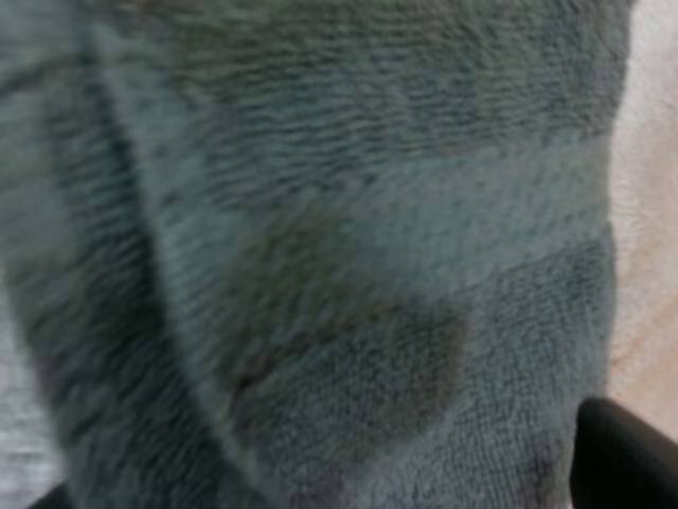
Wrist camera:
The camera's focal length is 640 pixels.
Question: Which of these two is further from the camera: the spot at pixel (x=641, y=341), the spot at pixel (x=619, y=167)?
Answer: The spot at pixel (x=641, y=341)

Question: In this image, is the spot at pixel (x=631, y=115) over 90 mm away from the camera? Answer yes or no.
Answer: Yes

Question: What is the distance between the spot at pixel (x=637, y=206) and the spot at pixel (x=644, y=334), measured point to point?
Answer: 61 mm

